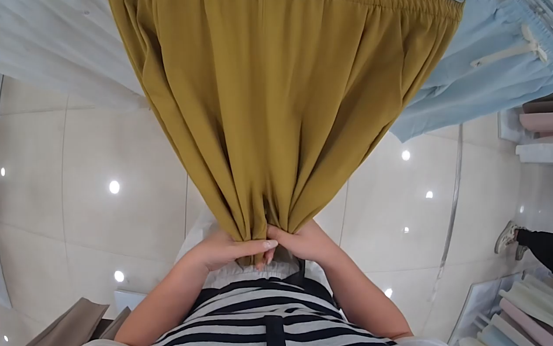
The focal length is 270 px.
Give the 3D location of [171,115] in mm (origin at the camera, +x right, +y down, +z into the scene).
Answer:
(-100, -56, 241)

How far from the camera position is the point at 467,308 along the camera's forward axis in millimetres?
1342

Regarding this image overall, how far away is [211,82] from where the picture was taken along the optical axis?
0.750ft

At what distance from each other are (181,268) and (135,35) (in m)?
0.30

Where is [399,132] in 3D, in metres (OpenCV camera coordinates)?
(0.510, -0.168, 1.023)

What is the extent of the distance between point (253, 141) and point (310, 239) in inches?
6.39

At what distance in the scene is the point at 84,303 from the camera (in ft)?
2.74

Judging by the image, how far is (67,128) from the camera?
1135 millimetres

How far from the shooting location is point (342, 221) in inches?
51.81

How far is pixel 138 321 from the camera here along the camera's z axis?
30.3 centimetres

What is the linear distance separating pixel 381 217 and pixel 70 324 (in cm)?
150.2

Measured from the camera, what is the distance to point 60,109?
110.9cm

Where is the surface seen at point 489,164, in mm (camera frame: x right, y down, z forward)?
(1369, -60, 1317)

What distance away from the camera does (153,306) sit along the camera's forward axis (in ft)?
1.05

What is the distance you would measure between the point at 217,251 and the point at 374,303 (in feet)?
0.80

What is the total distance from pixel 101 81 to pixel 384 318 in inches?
35.18

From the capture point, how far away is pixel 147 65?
0.20m
